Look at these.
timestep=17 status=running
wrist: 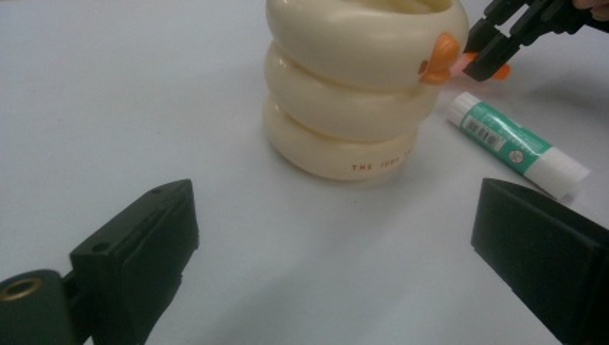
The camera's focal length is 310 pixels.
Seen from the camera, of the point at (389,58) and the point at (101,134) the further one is the point at (101,134).
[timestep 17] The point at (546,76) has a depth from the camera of 0.33 meters.
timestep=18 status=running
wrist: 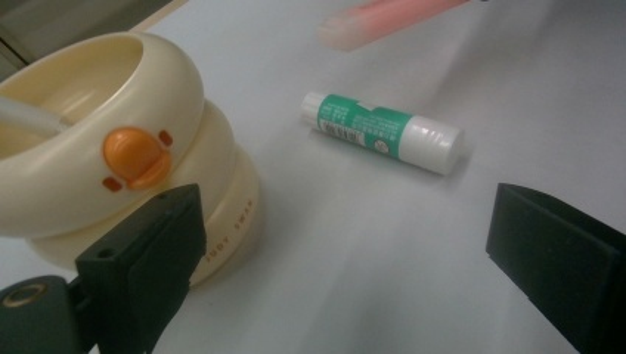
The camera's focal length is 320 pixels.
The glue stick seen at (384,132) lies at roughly 0.17 meters from the camera.
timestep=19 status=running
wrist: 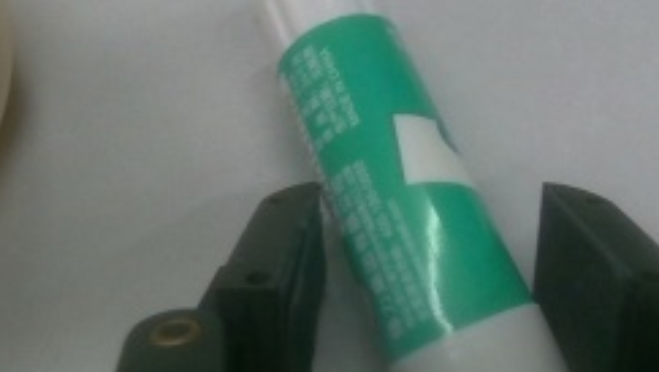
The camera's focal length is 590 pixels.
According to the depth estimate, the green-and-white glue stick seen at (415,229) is 0.09 meters from the camera.
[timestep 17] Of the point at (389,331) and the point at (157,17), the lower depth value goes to the point at (389,331).
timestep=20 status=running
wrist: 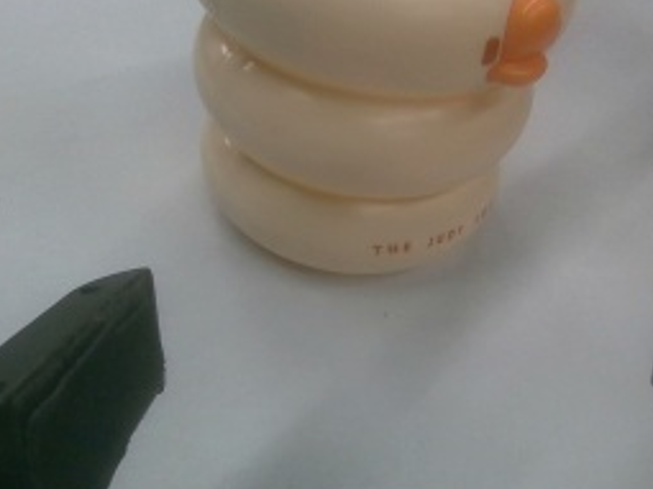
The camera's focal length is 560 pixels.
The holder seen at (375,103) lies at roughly 0.13 meters from the camera.
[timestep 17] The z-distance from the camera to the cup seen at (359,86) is 0.14 meters.
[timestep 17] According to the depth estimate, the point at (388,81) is 0.14 meters from the camera.
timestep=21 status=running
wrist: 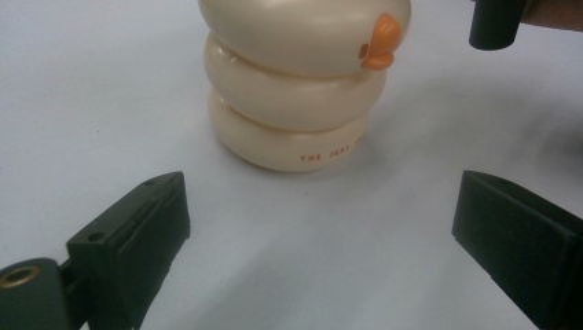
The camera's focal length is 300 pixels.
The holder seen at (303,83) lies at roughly 0.13 meters from the camera.
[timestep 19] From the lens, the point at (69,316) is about 0.11 meters away.
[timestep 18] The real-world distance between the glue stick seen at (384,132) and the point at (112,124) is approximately 0.13 meters.
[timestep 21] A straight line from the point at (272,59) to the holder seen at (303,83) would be 0.02 meters long.
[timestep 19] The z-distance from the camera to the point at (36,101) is 0.13 meters.
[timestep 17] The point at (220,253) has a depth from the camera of 0.15 meters.
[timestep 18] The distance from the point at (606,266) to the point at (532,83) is 0.18 meters.
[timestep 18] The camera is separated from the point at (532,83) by 0.20 meters.
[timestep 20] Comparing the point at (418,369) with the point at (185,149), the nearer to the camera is the point at (418,369).
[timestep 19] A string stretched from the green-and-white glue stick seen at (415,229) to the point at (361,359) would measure 0.03 meters.
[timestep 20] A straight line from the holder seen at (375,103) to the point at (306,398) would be 0.08 meters long.
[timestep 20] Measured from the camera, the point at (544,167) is 0.23 meters away.
